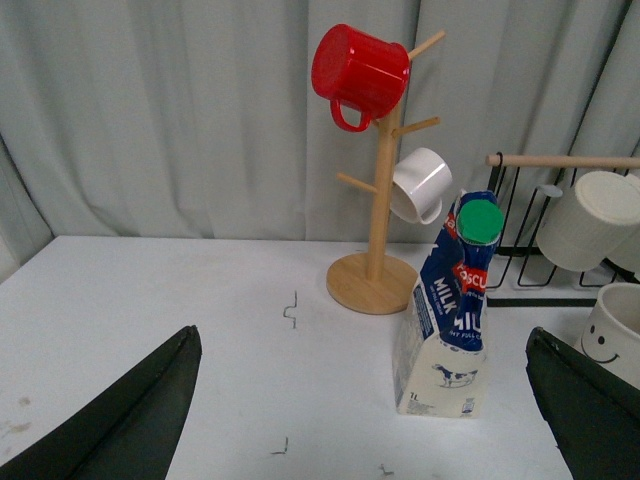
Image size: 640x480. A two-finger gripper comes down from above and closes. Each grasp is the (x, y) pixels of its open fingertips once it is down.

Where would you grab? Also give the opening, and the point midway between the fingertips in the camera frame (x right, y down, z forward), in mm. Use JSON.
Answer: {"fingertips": [[430, 235], [511, 236]], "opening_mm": 61, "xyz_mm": [113, -8, 298]}

